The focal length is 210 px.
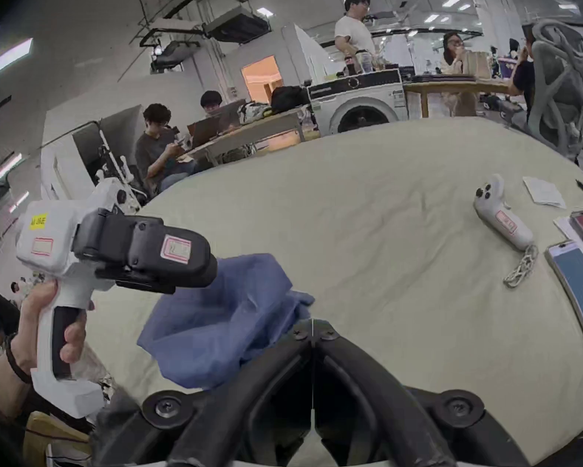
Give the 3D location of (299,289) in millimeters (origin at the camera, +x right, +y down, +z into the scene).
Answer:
(9, 71, 261)

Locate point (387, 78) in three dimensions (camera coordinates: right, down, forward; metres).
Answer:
(0.549, -0.921, 0.932)

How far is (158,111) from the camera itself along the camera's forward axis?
136.1 centimetres

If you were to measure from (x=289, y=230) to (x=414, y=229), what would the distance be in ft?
0.684

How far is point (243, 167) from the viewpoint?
3.178ft

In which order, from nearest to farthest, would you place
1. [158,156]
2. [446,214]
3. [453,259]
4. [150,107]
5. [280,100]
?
[453,259], [446,214], [280,100], [150,107], [158,156]

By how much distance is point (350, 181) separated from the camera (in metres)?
0.448

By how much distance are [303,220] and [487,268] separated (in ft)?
0.993

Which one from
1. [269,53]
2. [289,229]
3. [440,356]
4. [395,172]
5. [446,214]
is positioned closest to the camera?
[440,356]

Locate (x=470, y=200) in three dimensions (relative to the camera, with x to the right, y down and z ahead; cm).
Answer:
(29.7, -5.5, 26.1)

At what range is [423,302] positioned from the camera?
0.596 feet

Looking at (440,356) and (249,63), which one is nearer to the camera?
(440,356)

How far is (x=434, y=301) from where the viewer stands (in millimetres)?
176

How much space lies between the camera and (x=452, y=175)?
1.088 ft

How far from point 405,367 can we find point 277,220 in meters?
0.335

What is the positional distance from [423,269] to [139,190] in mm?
3535

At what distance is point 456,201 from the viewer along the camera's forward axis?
27.2 cm

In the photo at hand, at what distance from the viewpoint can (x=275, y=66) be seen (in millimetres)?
4783

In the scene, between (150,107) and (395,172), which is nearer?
(395,172)

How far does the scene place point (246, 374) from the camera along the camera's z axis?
67 mm

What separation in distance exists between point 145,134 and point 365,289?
83.09 inches

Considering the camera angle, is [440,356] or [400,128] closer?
[440,356]

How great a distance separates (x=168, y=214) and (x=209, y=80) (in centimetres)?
624.1
